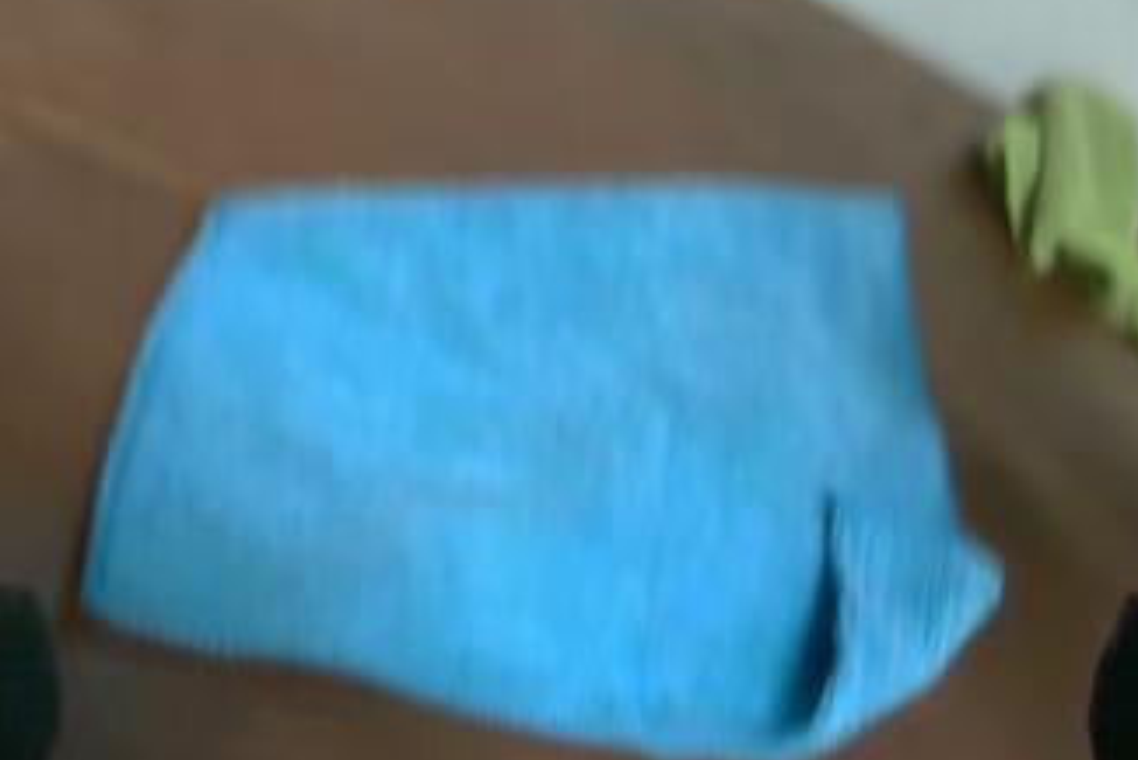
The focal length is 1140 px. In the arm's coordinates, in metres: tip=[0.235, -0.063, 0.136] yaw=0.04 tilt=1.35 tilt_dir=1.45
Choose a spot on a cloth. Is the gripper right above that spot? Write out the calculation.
Cloth: at (530, 453)
Going straight down, the gripper lands: below the image
Gap right in the image ≈ 0.091 m
Gap up in the image ≈ 0.153 m
Image right, in the arm's axes = (cos(yaw), sin(yaw)) = (cos(0.04), sin(0.04)) = (0.999, 0.040)
Image up, in the arm's axes = (-sin(yaw), cos(yaw)) = (-0.040, 0.999)
Move = gap right × image right + gap up × image up = 0.091 × (0.999, 0.040) + 0.153 × (-0.040, 0.999) = (0.085, 0.156) m
Goal = tip + move = (0.235, -0.063) + (0.085, 0.156) = (0.320, 0.093) m
Length of the move = √(0.085² + 0.156²) = 0.178 m
Lined up (within 0.02 m)? 0.178 ≥ 0.02, so no
